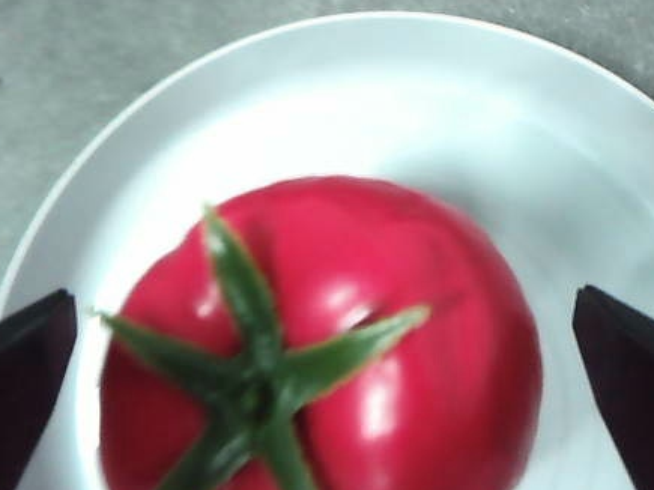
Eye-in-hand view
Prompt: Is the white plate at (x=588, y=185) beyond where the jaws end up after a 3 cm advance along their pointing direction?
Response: Yep.

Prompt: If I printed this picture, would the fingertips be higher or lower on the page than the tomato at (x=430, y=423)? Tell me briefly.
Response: In the picture, the fingertips appear higher than the tomato at (x=430, y=423).

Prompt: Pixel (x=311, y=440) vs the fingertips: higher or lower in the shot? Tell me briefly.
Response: Pixel (x=311, y=440) is lower in the shot.

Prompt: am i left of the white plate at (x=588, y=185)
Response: Yep.

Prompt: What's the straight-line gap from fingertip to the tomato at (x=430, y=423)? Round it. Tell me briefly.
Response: Around 3 cm to the tomato at (x=430, y=423).

